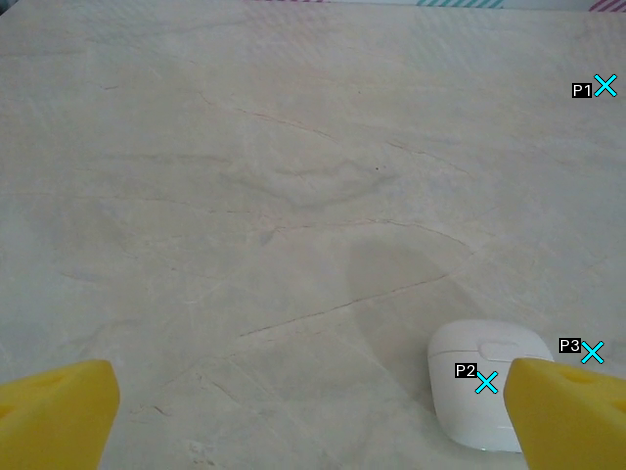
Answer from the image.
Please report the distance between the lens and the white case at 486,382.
5.1 inches or so.
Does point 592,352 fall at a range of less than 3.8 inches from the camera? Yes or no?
no
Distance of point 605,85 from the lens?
Point 605,85 sits about 11.3 inches away.
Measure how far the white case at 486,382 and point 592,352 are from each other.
It comes to 2.6 inches.
